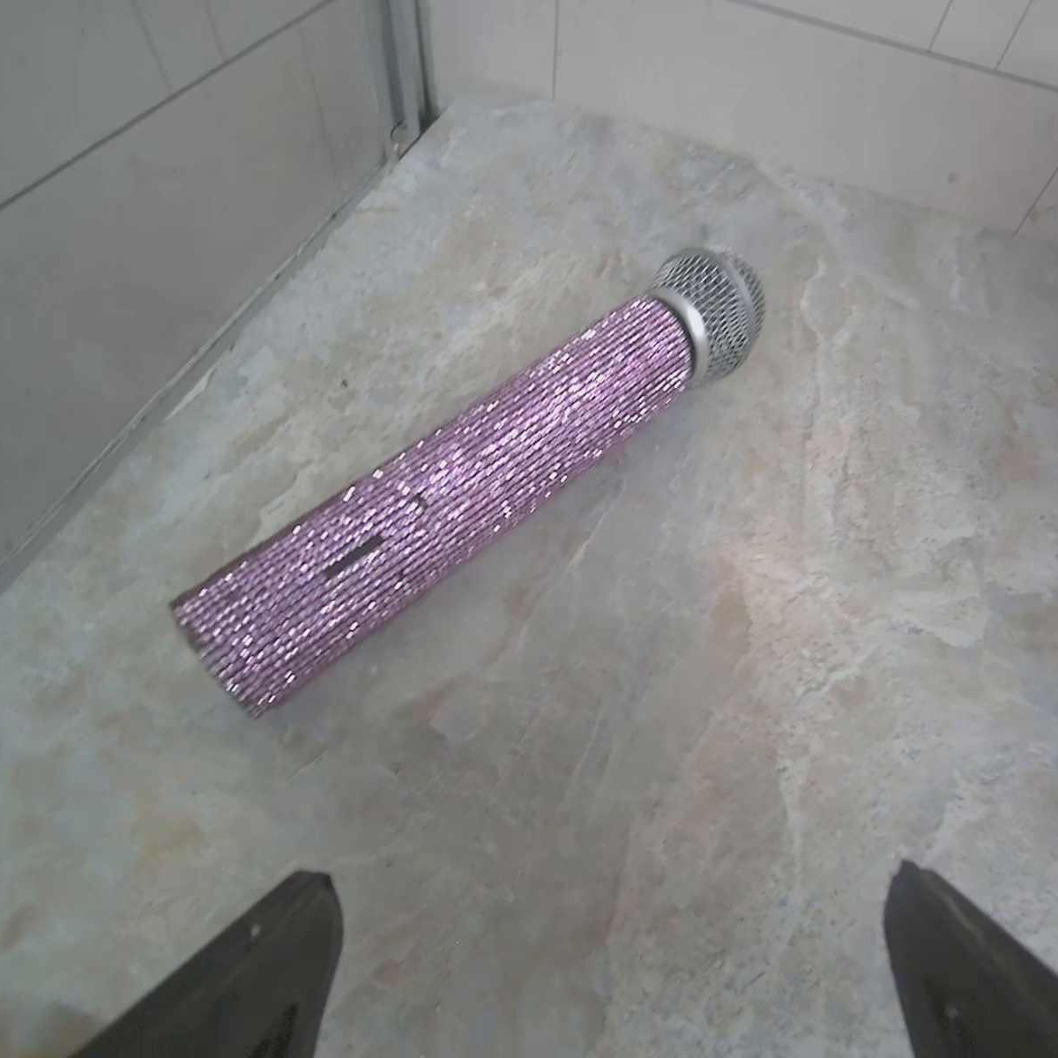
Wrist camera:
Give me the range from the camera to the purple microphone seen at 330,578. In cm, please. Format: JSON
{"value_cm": 15.8}
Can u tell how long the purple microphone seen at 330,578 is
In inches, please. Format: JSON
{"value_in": 8.5}
